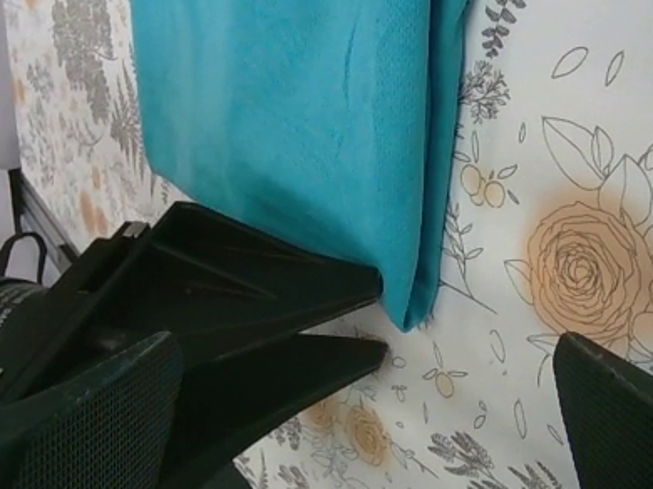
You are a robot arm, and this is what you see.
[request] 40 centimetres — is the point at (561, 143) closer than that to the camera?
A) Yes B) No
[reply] A
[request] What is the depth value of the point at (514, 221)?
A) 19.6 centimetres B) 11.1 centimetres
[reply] A
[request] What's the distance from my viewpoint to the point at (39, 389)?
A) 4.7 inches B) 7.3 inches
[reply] B
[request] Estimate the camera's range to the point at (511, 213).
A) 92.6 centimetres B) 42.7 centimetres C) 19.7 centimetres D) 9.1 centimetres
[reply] C
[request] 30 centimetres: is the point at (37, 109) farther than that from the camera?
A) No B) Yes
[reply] B
